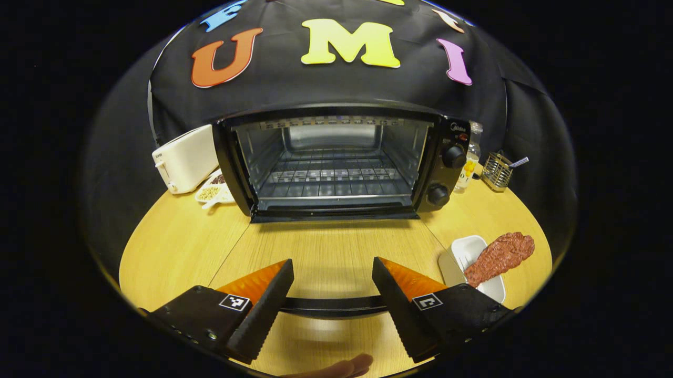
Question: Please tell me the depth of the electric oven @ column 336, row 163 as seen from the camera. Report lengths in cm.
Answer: 34.8

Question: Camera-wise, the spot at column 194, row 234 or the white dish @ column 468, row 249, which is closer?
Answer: white dish @ column 468, row 249

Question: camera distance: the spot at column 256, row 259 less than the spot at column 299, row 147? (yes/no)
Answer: Yes.

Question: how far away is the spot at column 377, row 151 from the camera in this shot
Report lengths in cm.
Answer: 38.9

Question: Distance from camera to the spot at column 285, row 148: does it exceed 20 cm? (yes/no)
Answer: Yes.

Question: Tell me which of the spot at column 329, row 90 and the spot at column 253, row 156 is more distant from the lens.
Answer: spot at column 329, row 90

